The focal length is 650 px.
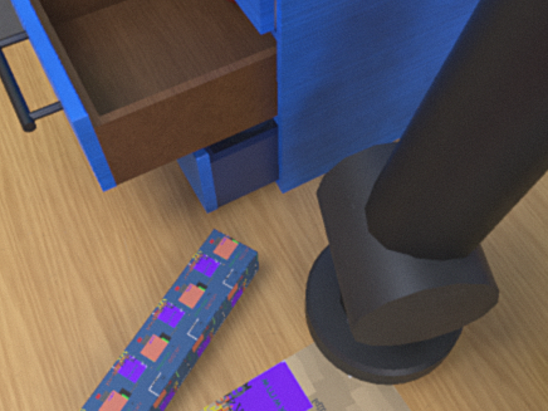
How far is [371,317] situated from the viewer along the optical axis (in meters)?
0.449

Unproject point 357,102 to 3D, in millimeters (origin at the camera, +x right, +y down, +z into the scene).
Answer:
(79, -97, 613)

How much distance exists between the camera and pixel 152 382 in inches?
21.29

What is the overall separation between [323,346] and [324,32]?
0.265 meters

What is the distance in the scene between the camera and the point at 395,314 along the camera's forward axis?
453 mm

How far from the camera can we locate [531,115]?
0.313 m

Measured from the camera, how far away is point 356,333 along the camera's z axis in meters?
0.472

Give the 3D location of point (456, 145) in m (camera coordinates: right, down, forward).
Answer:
(0.100, -0.033, 0.352)

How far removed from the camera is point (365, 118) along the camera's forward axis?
64.3 cm

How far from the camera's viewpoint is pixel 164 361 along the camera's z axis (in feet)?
1.804

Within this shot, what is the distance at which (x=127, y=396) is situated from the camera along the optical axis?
0.535 m
